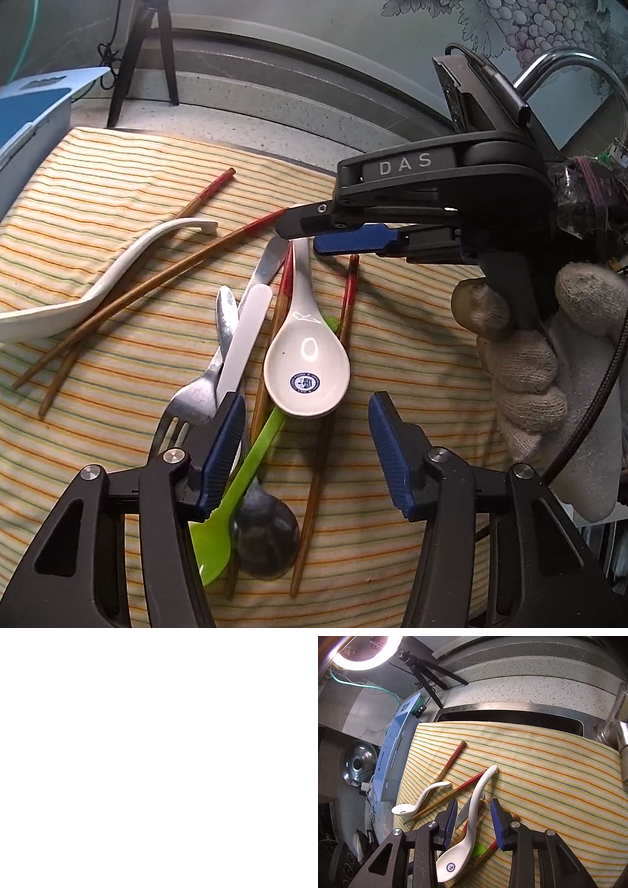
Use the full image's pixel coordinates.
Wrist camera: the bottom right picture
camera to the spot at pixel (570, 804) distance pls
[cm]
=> That's 8.4 cm.
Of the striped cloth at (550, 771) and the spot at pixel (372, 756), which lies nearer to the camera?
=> Closer: the striped cloth at (550, 771)
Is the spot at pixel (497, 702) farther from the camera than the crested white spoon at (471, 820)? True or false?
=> True.
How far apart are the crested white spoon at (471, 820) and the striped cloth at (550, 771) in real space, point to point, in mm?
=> 98 mm or so.
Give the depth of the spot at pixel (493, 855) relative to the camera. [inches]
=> About 4.4 in from the camera.
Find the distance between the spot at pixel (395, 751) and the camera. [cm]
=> Approximately 24.8 cm.
